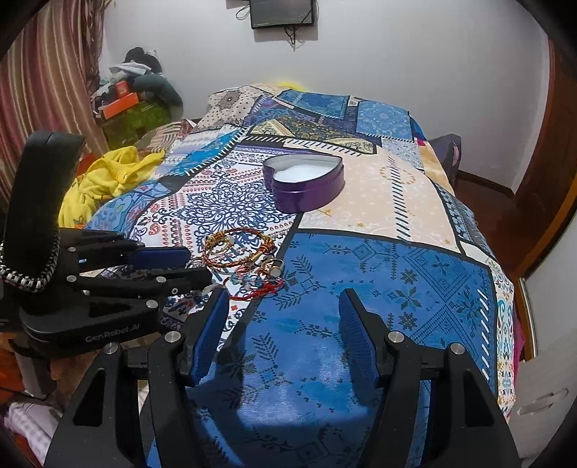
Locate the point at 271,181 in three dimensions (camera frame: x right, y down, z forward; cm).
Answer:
(-1.2, -6.7, 25.7)

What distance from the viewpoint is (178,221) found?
0.22 meters

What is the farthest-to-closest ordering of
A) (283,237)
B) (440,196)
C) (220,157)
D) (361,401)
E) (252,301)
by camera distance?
(220,157), (440,196), (283,237), (252,301), (361,401)

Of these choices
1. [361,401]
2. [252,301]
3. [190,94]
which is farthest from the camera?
[190,94]

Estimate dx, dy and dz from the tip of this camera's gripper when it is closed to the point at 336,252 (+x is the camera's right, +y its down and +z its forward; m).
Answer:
(0.045, -0.025, 0.051)

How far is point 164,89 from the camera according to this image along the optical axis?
1.25 metres

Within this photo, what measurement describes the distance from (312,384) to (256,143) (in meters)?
0.38

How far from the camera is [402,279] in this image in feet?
0.48

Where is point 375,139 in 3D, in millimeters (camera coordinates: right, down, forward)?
(289, -303, 590)

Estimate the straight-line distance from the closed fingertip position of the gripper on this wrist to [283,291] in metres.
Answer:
0.03

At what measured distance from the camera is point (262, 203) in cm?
25.5

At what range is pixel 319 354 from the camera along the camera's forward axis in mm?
117

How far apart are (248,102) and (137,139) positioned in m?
0.96

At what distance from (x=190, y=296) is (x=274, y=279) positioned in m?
0.07

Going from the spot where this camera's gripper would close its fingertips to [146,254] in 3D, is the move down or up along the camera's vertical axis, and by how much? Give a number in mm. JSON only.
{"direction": "up", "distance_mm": 23}

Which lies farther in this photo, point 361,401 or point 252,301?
point 252,301

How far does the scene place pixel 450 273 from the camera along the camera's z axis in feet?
0.47

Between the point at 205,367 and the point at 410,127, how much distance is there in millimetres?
806

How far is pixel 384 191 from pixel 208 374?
25.7 centimetres

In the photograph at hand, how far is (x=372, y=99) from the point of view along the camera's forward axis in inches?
46.04

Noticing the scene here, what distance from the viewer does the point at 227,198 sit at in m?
0.27

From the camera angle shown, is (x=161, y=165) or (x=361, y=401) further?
(x=161, y=165)

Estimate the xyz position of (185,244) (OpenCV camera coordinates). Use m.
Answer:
(-0.093, 0.006, 0.203)

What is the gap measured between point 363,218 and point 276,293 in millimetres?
114

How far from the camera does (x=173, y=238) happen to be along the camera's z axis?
20.0 cm

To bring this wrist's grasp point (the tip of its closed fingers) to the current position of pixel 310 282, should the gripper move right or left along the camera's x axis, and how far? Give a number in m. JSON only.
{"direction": "right", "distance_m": 0.021}
